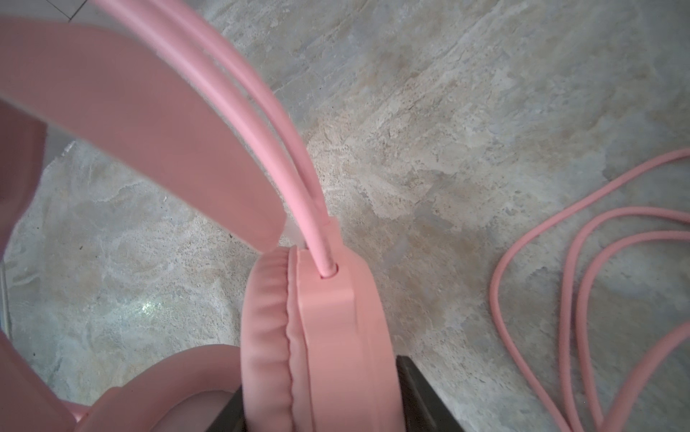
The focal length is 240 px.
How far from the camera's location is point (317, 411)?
2.39 inches

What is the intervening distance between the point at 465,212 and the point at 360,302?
119mm

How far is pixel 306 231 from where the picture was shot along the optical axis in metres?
0.066

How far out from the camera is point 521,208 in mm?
147

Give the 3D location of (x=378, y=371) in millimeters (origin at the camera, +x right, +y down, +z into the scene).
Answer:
(13, 36, 67)

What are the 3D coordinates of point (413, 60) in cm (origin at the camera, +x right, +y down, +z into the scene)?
(6.2, -12.3, 18.6)

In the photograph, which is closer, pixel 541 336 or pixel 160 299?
pixel 541 336

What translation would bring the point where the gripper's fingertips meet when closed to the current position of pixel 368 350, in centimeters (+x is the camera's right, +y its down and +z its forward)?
(1.1, -2.0, -2.7)

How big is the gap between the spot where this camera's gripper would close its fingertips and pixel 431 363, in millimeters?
84

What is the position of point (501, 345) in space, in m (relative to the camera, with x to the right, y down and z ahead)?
(0.097, 0.060, 0.138)

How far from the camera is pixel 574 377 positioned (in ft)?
0.415

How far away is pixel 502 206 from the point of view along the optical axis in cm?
15.0

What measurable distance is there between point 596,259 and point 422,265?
9.0 centimetres

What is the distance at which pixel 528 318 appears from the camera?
137mm

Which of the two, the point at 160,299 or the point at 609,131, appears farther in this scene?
the point at 160,299

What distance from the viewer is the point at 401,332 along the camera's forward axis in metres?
0.155

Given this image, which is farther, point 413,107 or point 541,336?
point 413,107

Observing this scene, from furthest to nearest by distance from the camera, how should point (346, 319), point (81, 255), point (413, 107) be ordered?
point (81, 255) → point (413, 107) → point (346, 319)

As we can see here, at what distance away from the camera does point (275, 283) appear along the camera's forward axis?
73 mm

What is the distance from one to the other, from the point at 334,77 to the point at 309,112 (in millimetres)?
35

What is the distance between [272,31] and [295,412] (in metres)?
0.288

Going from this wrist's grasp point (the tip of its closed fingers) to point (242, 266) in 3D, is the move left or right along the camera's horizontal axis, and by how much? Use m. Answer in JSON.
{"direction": "left", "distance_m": 0.073}

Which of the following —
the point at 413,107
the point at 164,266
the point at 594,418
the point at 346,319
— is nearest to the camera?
the point at 346,319

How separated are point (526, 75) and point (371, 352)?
0.196 metres

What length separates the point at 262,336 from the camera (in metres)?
0.066

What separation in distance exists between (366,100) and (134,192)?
0.249 metres

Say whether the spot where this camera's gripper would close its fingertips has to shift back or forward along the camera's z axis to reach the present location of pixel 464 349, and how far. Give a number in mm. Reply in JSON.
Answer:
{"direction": "forward", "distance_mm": 49}
